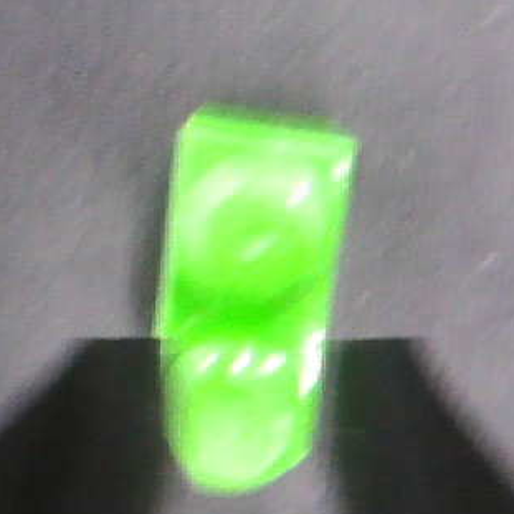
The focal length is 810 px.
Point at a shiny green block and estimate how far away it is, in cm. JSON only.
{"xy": [261, 182], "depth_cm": 15.0}
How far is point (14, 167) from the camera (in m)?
0.177
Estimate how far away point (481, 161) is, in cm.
16.9
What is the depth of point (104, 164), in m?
0.177
